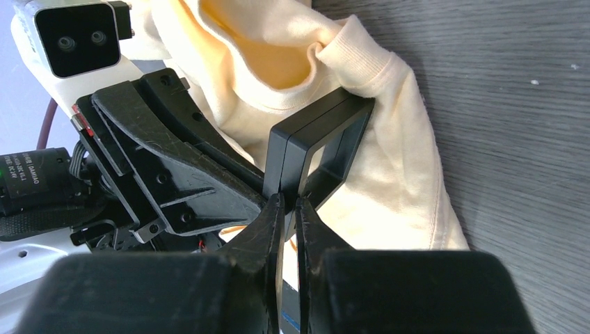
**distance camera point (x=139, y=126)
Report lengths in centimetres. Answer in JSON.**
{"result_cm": 17.1}

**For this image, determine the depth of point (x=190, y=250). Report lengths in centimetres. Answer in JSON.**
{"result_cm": 48.5}

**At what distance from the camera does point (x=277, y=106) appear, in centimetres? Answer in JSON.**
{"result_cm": 16.2}

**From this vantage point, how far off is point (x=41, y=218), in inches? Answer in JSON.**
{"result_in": 8.5}

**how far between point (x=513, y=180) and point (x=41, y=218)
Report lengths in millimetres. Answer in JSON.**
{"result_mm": 295}

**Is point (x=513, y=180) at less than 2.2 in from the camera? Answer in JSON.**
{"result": false}

